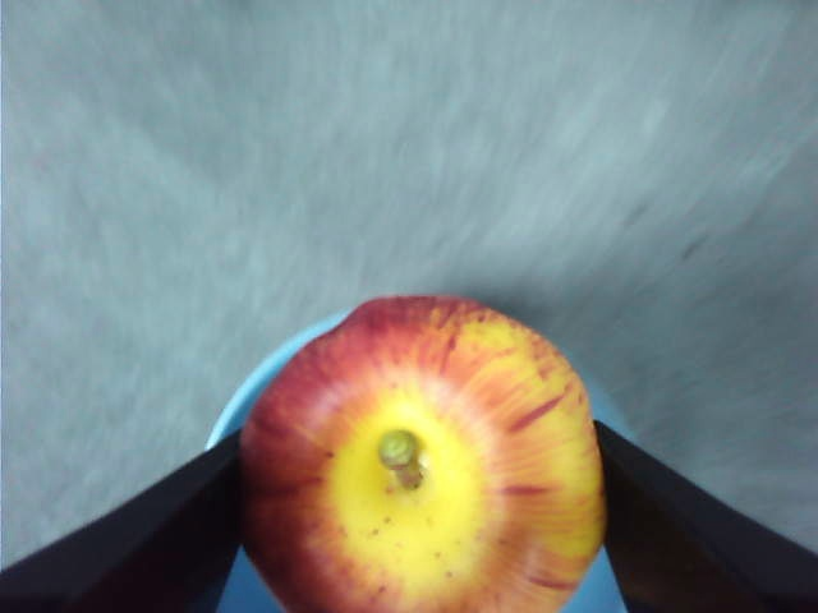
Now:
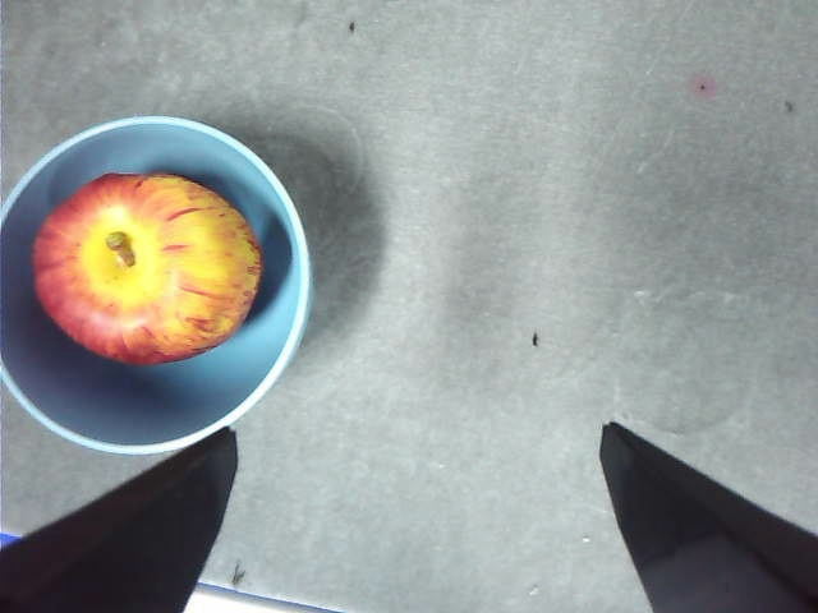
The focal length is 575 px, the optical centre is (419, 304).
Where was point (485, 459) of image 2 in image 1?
out of view
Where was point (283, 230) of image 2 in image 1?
hidden
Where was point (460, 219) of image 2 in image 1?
hidden
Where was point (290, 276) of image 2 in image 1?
hidden
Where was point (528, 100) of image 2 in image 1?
out of view
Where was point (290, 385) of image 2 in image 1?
out of view
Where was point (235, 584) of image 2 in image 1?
out of view
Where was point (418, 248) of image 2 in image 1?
hidden
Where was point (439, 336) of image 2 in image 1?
out of view
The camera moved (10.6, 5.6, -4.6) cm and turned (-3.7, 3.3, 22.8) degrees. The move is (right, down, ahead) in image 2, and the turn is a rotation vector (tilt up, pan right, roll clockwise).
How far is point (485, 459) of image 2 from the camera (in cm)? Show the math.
Match in image 1: out of view, so can't triangulate
Estimated depth ≈ 24.5 cm
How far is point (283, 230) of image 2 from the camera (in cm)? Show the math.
Match in image 1: hidden, so can't triangulate
Estimated depth ≈ 24.0 cm
